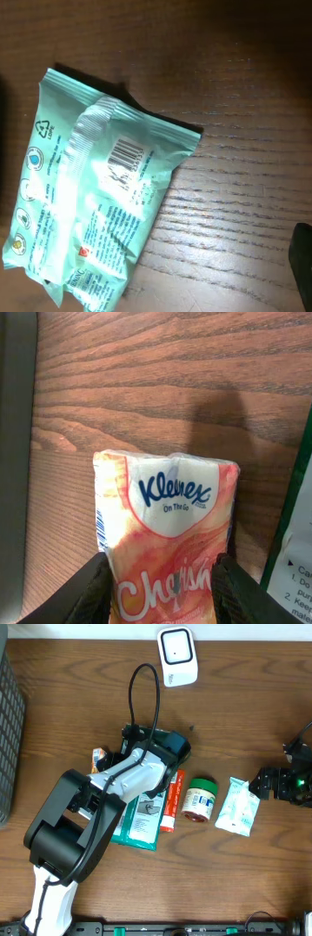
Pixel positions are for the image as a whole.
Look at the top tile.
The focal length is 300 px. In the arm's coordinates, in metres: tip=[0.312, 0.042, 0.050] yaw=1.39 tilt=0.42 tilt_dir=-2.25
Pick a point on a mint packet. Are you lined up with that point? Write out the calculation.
Mint packet: at (98, 220)
Spot straight below the gripper: (179, 185)
Gap right in the image ≈ -0.036 m
Gap up in the image ≈ -0.017 m
Image right, in the arm's axes = (cos(yaw), sin(yaw)) = (cos(1.39), sin(1.39)) = (0.180, 0.984)
Image up, in the arm's axes = (-sin(yaw), cos(yaw)) = (-0.984, 0.180)
Move = gap right × image right + gap up × image up = -0.036 × (0.180, 0.984) + (-0.017) × (-0.984, 0.180) = (0.010, -0.038) m
New position = tip + move = (0.312, 0.042) + (0.010, -0.038) = (0.322, 0.004) m
Distance to move = √(0.010² + (-0.038)²) = 0.039 m
Lined up (within 0.02 m)? 0.039 ≥ 0.02, so no
